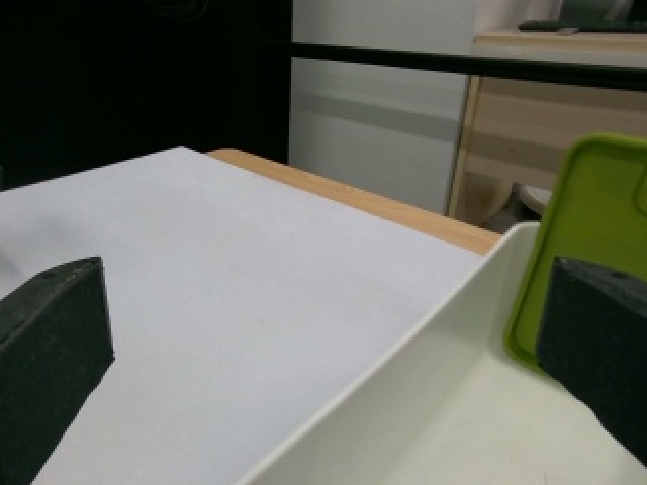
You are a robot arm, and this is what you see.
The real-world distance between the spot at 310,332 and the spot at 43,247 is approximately 11.6 inches.
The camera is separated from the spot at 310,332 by 12.9 inches.
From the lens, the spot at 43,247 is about 16.5 inches away.
